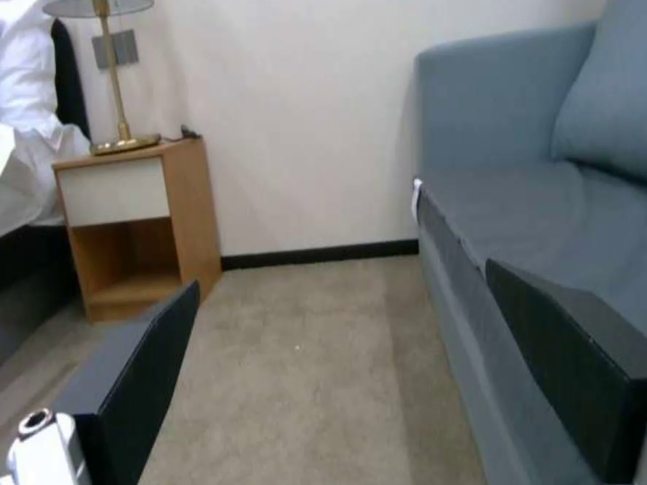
What's the range from the camera to point (273, 406)?
1. 128in
2. 33in
3. 65in

2.

How far is point (79, 11) from where the picture was taken?
1. 156in
2. 294in
3. 44in
4. 83in

3.

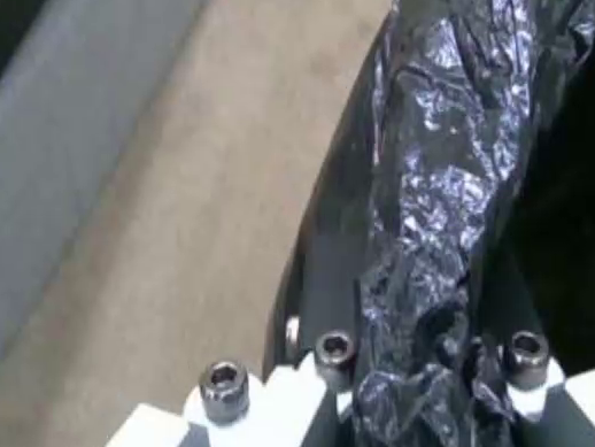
What's the range from the camera to point (508, 66)?
1. 2in
2. 4in

2.

How far is point (47, 362) from where the picture was taken?
1. 6in
2. 12in
3. 23in

3.

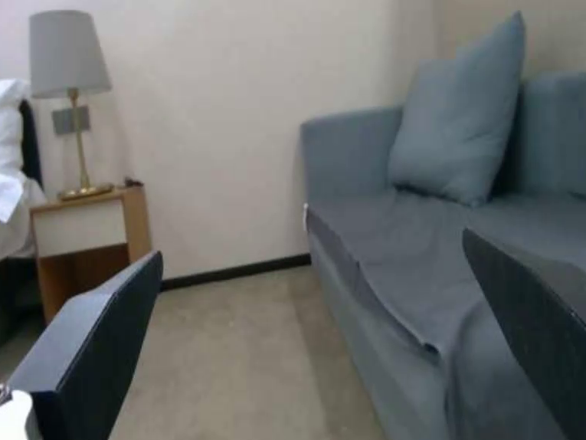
What's the range from the camera to point (77, 18)?
1. 60in
2. 16in
3. 116in
4. 31in

1.

How far is point (546, 5) from where the picture was taken?
1. 94in
2. 332in
3. 50in
4. 177in

3.

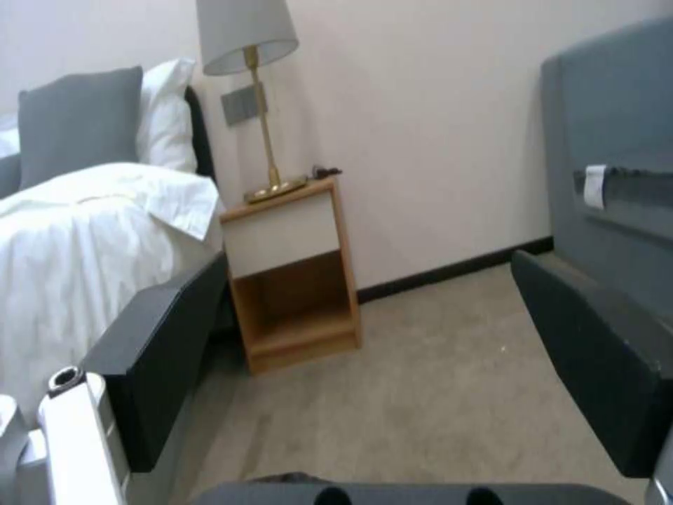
What's the range from the camera to point (310, 395)?
1. 40in
2. 423in
3. 193in
4. 88in

1.

How far is point (114, 251) from where the picture was taken?
1. 27in
2. 15in

1.

